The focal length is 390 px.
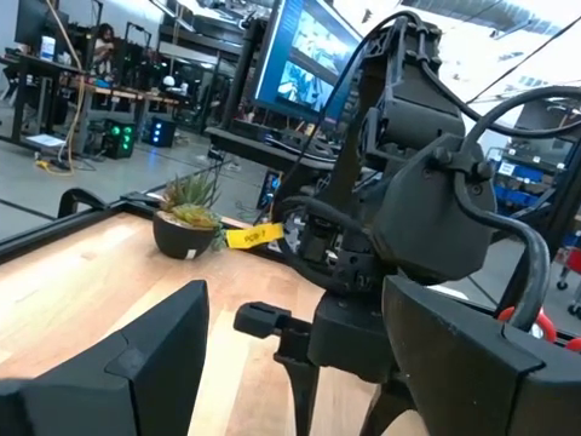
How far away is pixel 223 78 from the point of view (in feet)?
16.692

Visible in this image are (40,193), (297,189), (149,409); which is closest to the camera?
(149,409)

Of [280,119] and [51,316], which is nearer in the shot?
[51,316]

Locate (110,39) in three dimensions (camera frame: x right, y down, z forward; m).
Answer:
(-1.885, -1.873, 3.940)

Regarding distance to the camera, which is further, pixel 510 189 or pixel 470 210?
pixel 510 189

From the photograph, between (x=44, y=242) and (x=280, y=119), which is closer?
(x=44, y=242)

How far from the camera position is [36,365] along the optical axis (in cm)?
30.2

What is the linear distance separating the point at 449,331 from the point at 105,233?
0.608 m

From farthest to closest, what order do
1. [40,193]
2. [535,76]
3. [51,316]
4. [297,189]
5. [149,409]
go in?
[535,76], [40,193], [297,189], [51,316], [149,409]

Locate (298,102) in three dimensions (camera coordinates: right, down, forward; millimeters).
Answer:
(25, -419, 1431)

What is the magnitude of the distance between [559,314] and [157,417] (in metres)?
4.468

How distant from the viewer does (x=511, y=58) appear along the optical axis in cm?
469.6

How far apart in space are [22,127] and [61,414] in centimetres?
469.3

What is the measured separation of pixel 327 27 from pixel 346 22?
0.174 meters

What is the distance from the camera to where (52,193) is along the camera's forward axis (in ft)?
9.402

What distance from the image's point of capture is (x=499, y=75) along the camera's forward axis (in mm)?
4777

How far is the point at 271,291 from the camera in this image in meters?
0.591

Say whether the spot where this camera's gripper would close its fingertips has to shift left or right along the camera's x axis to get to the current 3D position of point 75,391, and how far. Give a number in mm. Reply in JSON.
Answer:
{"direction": "left", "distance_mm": 25}

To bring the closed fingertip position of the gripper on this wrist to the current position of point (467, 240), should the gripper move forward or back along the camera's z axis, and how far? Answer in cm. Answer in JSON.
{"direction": "forward", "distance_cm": 10.5}

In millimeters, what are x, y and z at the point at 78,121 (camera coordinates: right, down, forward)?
(-2118, -961, 3720)

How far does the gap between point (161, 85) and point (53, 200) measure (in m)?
2.607

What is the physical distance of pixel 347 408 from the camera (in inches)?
15.25

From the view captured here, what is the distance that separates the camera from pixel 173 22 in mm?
4918

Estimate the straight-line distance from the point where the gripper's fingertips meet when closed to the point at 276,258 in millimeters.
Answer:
609

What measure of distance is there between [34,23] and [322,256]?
4132 millimetres

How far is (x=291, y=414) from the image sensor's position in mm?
351

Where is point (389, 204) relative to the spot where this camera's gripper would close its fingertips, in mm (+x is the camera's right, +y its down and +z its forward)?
(52, -28, 107)
